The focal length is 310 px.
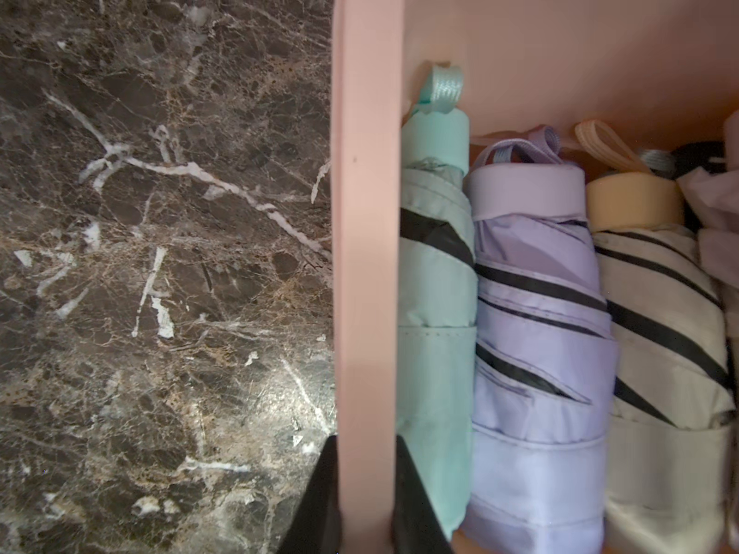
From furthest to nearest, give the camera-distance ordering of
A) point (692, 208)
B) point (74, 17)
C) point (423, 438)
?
point (74, 17), point (692, 208), point (423, 438)

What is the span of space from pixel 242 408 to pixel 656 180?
0.252 m

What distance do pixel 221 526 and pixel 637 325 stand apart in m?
0.264

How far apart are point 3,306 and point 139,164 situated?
11.2 centimetres

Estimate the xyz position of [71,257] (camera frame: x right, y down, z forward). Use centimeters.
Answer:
(-17.9, -1.1, 18.3)

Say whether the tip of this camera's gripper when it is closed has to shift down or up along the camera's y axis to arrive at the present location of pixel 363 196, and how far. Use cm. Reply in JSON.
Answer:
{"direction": "up", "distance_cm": 6.4}

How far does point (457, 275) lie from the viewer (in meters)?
0.111

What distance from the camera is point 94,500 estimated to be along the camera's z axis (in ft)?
0.644

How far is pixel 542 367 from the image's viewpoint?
11.3 cm

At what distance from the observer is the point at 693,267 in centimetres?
12.7

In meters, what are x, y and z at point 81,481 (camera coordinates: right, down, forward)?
(-0.184, 0.122, 0.194)

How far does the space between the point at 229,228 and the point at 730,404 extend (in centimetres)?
24.6

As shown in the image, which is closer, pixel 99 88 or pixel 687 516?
pixel 687 516

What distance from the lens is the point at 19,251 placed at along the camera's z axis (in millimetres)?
179

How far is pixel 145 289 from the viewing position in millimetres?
191

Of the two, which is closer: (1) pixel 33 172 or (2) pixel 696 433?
(2) pixel 696 433

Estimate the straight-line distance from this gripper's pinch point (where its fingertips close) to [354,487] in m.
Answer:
0.037

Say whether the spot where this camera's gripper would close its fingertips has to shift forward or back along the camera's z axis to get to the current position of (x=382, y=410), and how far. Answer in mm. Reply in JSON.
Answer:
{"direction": "back", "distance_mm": 37}

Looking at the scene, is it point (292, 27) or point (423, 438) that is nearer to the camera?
point (423, 438)

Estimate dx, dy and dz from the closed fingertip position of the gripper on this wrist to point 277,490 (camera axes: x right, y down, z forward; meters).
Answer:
(-0.062, 0.087, 0.117)

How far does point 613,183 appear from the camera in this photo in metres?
0.140

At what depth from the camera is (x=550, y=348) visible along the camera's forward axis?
0.114 metres

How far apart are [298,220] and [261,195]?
27 mm

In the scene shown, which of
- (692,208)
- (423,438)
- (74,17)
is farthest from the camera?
(74,17)

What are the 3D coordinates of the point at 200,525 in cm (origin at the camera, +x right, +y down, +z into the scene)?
(-11.4, 15.7, 20.7)

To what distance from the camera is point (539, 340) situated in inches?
4.49

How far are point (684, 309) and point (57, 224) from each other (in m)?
0.316
